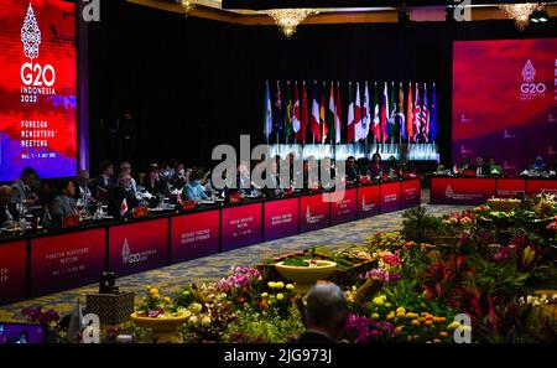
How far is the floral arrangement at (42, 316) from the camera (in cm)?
500.4
